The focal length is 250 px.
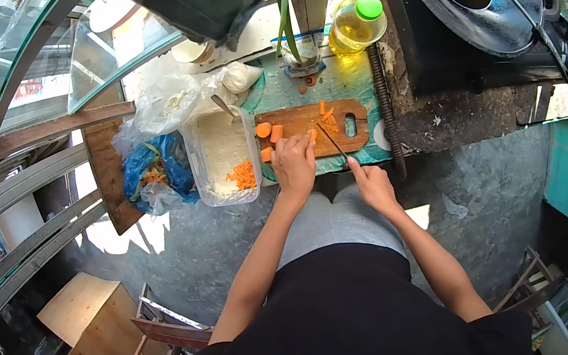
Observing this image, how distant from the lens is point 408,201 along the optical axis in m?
1.340

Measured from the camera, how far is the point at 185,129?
1.513ft

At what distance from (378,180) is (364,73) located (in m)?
0.225

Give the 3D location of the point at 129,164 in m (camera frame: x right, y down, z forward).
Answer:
(-0.367, -0.026, 0.497)

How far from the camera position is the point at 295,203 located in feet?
1.359

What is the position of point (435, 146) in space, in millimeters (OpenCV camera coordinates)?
(345, -69, 481)

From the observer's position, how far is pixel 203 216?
1.536 m

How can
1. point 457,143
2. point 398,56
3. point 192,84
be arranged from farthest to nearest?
point 457,143, point 398,56, point 192,84

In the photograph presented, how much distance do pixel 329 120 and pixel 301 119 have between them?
2.26 inches

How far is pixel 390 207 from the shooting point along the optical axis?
1.333 feet

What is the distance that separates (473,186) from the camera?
49.02 inches

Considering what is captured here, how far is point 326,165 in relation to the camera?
538 mm

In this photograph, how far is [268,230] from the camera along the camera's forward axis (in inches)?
16.19

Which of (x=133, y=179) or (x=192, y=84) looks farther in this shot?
(x=133, y=179)

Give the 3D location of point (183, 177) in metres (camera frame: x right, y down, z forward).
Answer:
(-0.229, 0.001, 0.523)

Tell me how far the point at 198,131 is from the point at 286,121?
0.195 meters

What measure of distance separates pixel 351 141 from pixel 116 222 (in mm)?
581

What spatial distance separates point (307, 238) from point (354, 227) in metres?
0.093

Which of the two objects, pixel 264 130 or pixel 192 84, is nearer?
pixel 192 84

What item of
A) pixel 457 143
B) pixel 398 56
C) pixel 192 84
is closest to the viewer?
pixel 192 84

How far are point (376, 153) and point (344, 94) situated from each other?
147mm

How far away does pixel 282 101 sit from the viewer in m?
0.500
